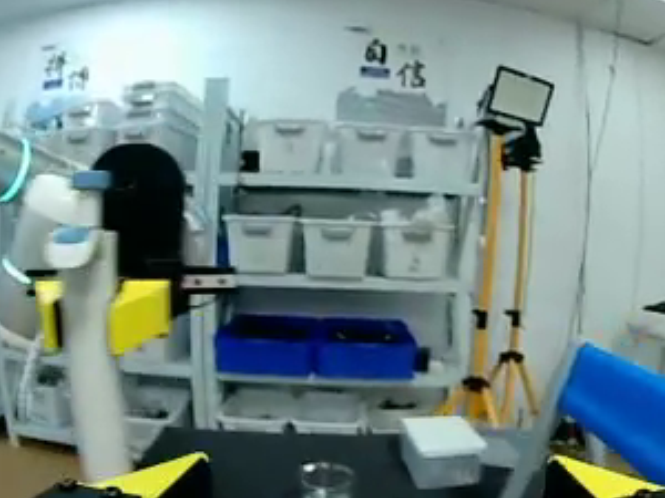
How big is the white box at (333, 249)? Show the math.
Real span ≈ 25.6 cm
Edge pixels: (304, 249), (369, 249)
Apparent span = 369 − 304 = 65 px
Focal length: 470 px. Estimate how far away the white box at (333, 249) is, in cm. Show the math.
Depth = focal length × real span ÷ apparent span = 470 × 25.6 ÷ 65 = 185.1 cm
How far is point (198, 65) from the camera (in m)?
2.23
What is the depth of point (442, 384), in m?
2.02
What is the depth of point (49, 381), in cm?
201.4
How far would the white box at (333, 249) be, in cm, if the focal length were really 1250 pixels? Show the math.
Depth = focal length × real span ÷ apparent span = 1250 × 25.6 ÷ 65 = 492.3 cm
